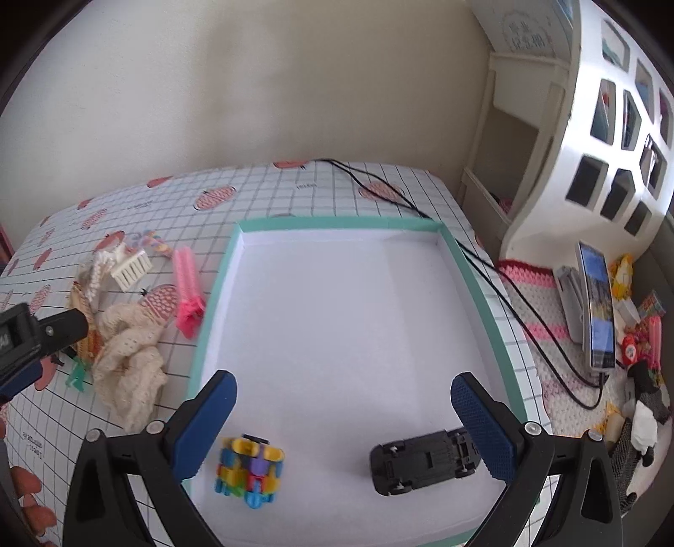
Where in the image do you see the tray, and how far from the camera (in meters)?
[476,295], 0.217 meters

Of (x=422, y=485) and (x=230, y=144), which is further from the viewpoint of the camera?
(x=230, y=144)

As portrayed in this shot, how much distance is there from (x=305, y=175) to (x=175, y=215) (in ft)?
0.719

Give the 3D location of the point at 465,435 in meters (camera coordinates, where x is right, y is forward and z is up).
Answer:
(0.081, 0.137, -0.090)

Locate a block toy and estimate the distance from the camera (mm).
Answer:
(250,471), 110 mm

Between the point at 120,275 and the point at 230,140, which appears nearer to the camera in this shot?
the point at 120,275

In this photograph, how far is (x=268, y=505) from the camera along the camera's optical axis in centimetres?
12.3

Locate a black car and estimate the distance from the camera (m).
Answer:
(423, 461), 0.126 m

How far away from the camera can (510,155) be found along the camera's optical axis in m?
0.400

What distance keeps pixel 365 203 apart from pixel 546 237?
25.5 centimetres

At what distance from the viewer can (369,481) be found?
13.9 centimetres

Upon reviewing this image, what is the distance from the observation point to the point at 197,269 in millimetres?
229

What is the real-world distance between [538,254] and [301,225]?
302 millimetres

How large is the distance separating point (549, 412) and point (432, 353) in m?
0.141

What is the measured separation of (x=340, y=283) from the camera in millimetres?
244

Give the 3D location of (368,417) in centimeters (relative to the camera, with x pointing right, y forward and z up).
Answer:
(1.9, 16.8, -8.4)

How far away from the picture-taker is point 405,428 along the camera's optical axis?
0.533 feet

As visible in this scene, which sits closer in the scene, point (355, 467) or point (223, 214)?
point (355, 467)

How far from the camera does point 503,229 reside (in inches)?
13.29

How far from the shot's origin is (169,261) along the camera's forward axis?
0.260 meters
